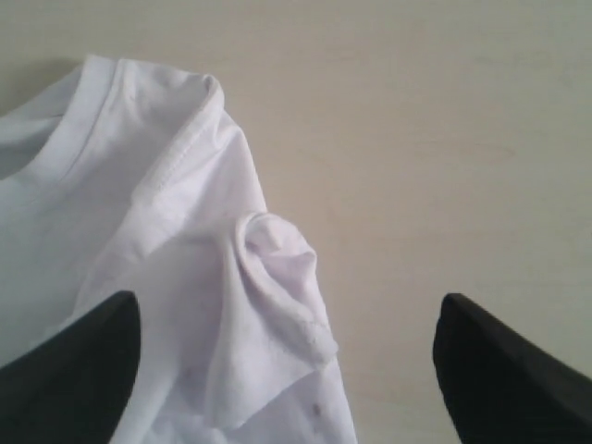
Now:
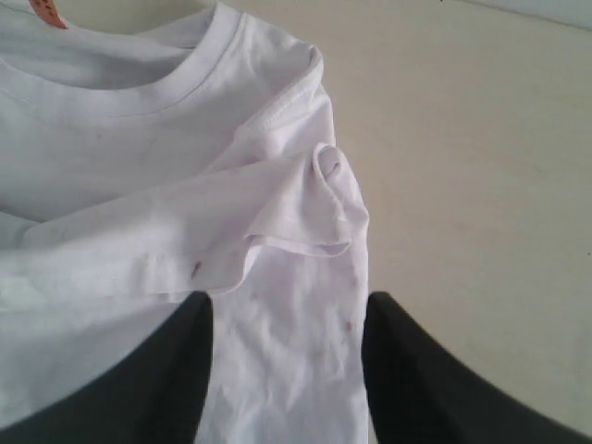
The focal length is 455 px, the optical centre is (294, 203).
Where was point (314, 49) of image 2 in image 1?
[209, 78]
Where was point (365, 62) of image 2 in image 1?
[274, 76]
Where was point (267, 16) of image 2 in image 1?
[155, 55]
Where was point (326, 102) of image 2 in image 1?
[237, 132]
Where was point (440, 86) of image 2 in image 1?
[364, 80]
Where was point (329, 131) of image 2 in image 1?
[248, 164]
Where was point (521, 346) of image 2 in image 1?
hidden
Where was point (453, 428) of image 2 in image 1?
on the gripper
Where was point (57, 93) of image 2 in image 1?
out of view
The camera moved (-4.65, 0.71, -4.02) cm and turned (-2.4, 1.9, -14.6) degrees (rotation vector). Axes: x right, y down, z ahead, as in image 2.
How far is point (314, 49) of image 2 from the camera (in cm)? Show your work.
Match in image 1: (209, 78)
Lens distortion: small
Corrected for the turn = (209, 78) rotated by (2.4, -1.9, 14.6) degrees = (230, 37)
Disparity in x = 230 - 314 = -84 px
Pixels from centre = 230 - 294 = -64 px
Depth = (focal length * move right - pixels from centre * move ahead) / disparity = (455 * (-4.65) - (-64) * (-4.02)) / (-84) = (-2115.75 - 257.28) / (-84) = -2373.03 / (-84) = 28.3 cm
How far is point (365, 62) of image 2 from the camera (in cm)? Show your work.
Match in image 1: (274, 76)
Lens distortion: small
Corrected for the turn = (274, 76) rotated by (2.4, -1.9, 14.6) degrees = (294, 52)
Disparity in x = 294 - 365 = -71 px
Pixels from centre = 294 - 294 = 0 px
Depth = (focal length * move right - pixels from centre * move ahead) / disparity = (455 * (-4.65) - 0 * (-4.02)) / (-71) = (-2115.75 - 0) / (-71) = -2115.75 / (-71) = 29.8 cm
